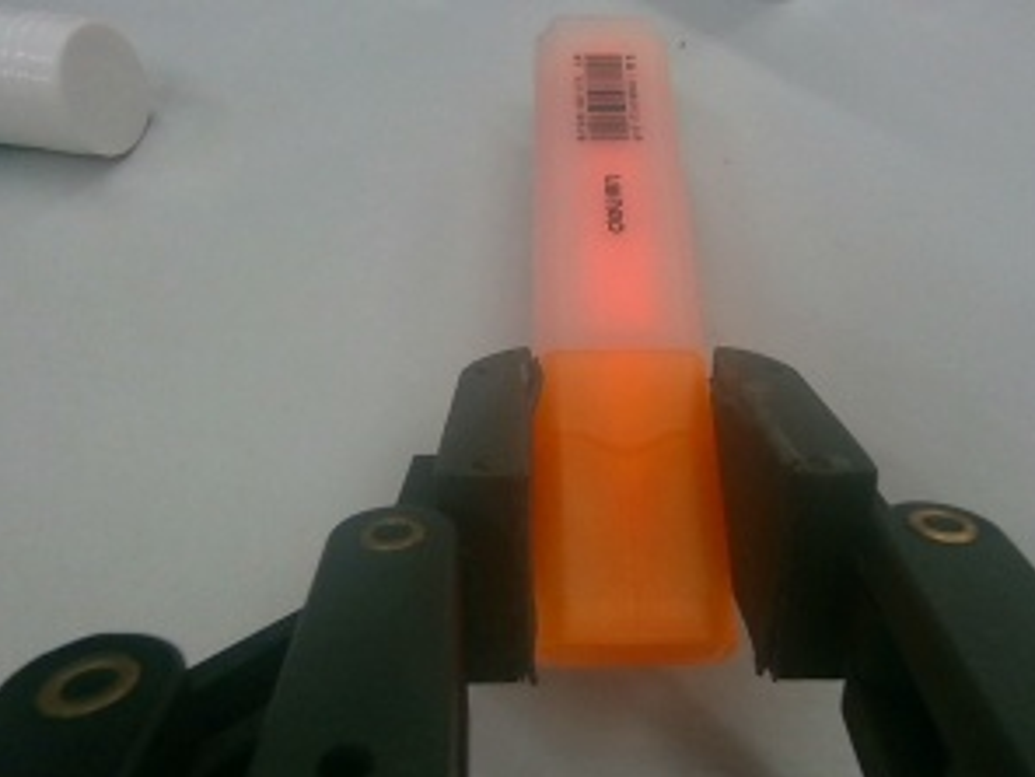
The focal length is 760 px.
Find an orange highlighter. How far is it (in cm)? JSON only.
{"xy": [634, 600], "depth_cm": 8.0}
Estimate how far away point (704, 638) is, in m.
0.08
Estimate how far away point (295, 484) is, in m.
0.12
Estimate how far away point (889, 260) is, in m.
0.14
